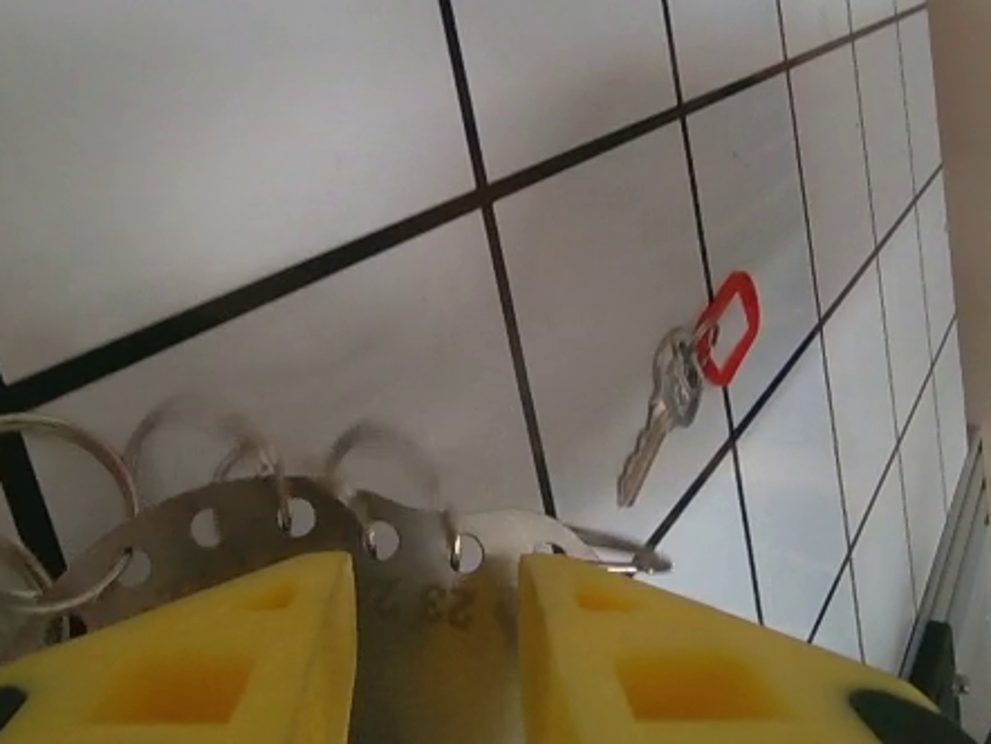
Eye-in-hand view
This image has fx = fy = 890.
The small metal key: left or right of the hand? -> right
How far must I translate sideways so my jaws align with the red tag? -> right: 3.7 in
